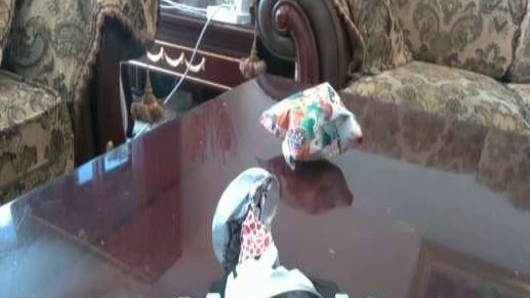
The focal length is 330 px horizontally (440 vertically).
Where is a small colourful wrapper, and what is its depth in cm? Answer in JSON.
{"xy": [313, 122], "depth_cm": 36.5}
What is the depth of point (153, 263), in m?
0.238
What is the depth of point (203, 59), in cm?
134.9
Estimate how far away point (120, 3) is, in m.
0.771
